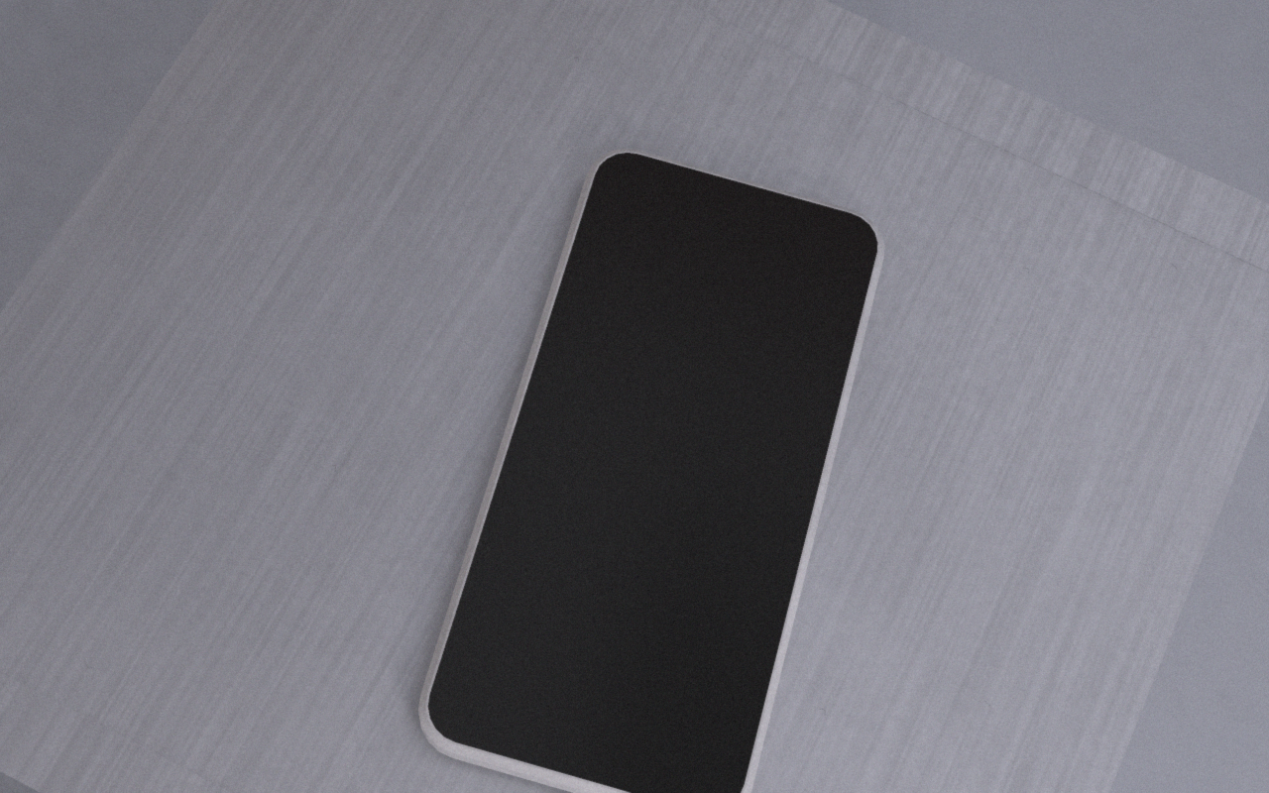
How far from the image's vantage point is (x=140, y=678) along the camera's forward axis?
0.432 metres

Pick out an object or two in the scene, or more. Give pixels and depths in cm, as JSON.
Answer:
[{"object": "phone", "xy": [656, 486], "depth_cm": 44.9}]

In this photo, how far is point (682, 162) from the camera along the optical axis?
19.28 inches

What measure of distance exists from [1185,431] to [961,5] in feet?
1.524

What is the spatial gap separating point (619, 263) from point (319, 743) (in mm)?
129

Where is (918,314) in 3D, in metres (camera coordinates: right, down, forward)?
(0.067, -0.019, 0.479)

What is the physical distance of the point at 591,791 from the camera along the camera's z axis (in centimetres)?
42.3

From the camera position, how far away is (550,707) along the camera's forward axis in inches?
16.85

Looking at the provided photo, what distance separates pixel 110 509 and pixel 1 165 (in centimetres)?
43.1

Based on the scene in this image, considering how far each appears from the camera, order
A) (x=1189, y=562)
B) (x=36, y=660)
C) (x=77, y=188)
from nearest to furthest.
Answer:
(x=36, y=660) → (x=1189, y=562) → (x=77, y=188)

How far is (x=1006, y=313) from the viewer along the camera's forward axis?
481mm

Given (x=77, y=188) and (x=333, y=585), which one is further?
(x=77, y=188)

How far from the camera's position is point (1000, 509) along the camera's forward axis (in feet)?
1.516

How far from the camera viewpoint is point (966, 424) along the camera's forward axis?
0.469 m

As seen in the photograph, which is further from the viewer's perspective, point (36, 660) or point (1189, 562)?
point (1189, 562)

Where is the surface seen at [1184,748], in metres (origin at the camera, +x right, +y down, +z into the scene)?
(0.212, 0.136, 0.778)

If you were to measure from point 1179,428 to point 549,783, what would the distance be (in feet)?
0.558

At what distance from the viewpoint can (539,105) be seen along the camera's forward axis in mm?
493
